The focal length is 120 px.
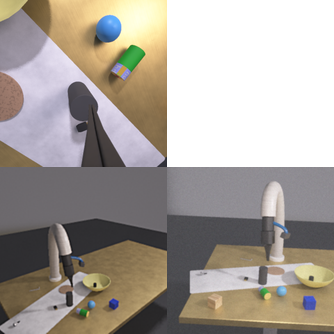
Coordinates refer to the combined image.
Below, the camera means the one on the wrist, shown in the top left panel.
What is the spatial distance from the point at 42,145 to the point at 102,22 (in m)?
0.27

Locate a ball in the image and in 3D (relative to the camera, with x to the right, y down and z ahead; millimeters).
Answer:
(108, 28), at (38, -84, 180)

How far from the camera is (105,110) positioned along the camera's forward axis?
0.861 feet

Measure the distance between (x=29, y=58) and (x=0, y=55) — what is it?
4.8 cm

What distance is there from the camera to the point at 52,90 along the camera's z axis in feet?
0.76

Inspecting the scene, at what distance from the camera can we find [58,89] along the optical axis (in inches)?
9.15

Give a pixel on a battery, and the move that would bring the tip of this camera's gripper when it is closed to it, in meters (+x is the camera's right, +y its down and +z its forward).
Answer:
(128, 62), offset (0.072, -0.064, 0.087)

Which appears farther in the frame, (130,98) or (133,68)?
(130,98)

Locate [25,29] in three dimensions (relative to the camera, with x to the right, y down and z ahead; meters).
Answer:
(-0.098, -0.091, 0.197)

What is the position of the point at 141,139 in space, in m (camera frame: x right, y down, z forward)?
(0.147, 0.144, 0.301)

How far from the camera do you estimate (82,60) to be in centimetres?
22.7

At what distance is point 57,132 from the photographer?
25.6cm

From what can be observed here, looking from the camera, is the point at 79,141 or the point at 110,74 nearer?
the point at 110,74

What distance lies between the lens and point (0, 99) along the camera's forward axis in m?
0.21

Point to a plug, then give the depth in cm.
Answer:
[81,127], 25.3 cm

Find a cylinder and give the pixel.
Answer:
[80, 101]

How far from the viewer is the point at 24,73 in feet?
0.70

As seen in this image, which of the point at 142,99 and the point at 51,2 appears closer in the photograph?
the point at 51,2

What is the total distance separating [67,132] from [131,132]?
0.16 metres

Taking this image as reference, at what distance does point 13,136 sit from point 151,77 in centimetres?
32.3

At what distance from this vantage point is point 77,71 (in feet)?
0.76
